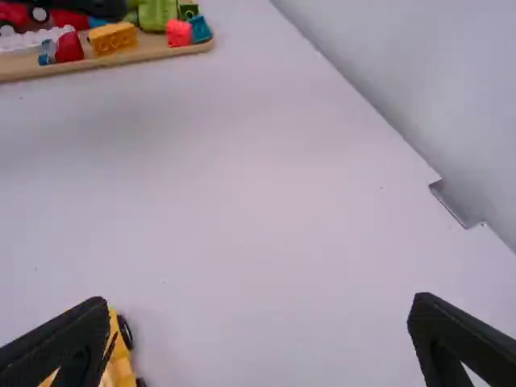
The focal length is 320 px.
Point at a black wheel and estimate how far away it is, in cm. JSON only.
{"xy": [122, 322], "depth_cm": 23.9}
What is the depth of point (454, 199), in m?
0.377
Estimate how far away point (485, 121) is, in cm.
34.8
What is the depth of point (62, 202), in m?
0.305
